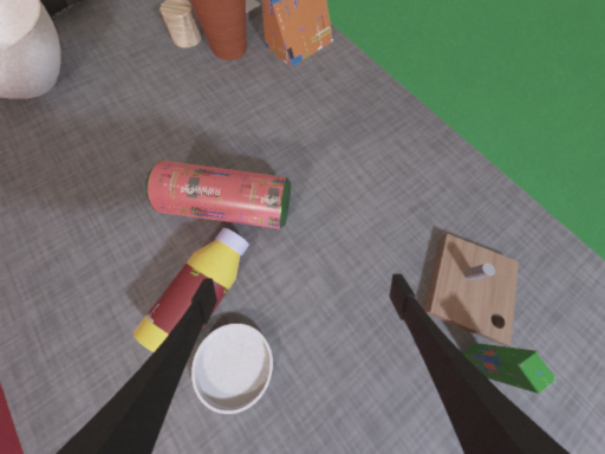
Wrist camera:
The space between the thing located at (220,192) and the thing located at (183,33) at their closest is 224 mm.
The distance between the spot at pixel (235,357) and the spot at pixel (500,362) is 221 mm.
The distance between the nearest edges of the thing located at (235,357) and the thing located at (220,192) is 95 mm.
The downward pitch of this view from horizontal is 69 deg.
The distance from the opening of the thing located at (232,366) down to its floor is 9 mm.
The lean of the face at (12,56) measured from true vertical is 5 deg.
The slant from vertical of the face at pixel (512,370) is 0 deg.
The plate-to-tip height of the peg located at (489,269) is 27 mm.
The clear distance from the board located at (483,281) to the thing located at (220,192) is 163 mm.
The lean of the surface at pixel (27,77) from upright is 26 deg.
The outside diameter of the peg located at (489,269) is 12 mm.
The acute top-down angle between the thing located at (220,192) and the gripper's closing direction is 8 deg.
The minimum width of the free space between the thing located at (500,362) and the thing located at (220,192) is 211 mm.
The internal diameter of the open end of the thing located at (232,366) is 65 mm.
